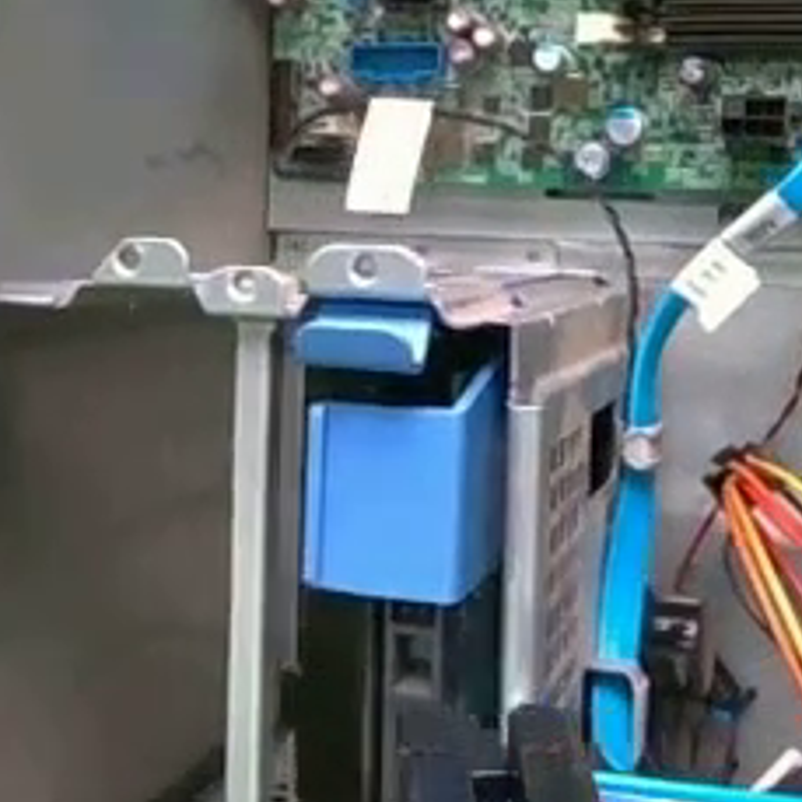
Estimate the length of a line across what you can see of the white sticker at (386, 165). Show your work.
Physical size ≈ 2.3 cm
Edges: (377, 210), (401, 100)
Size in the image = √((401 - 377)² + (210 - 100)²) = 113 px
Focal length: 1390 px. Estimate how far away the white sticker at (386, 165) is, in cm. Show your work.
Depth = focal length × physical size / size in the image = 1390 × 2.3 / 113 = 28.3 cm
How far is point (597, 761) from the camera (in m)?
0.244
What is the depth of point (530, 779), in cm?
13.5
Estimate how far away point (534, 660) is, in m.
0.197
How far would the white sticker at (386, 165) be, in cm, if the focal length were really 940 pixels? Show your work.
Depth = focal length × physical size / size in the image = 940 × 2.3 / 113 = 19.1 cm
